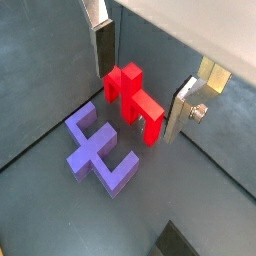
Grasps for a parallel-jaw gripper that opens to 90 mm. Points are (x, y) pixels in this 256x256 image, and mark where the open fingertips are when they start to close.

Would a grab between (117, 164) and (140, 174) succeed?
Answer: Yes

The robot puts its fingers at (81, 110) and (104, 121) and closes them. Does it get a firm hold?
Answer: No

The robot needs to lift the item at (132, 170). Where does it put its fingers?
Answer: [[100, 126], [119, 153]]

